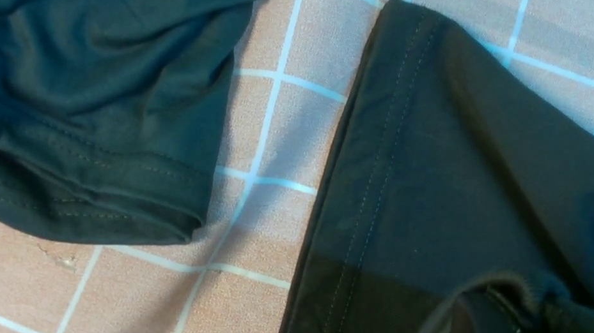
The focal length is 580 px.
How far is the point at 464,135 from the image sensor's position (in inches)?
9.56

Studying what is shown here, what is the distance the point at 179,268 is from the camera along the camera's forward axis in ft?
0.729

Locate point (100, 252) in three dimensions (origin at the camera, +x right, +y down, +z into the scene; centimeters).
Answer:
(-7.6, 3.3, 22.0)

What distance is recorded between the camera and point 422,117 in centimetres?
24.1

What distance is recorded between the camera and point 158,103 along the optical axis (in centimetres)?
22.2

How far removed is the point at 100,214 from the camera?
215mm

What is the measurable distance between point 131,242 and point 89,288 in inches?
1.03

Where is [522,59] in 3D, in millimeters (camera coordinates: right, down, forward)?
(98, -47, 258)

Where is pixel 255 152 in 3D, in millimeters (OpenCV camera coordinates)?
(-16, -5, 227)

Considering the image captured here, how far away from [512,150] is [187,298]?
0.145 m

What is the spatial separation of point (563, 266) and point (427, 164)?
0.072 metres

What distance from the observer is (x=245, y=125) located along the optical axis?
22.8 cm

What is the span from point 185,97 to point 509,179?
0.447 feet

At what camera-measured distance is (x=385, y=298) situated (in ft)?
0.767

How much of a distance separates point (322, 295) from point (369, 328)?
0.023 meters

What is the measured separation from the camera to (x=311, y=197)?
235 millimetres

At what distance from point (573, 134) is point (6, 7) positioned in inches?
8.95

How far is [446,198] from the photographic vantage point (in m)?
0.240
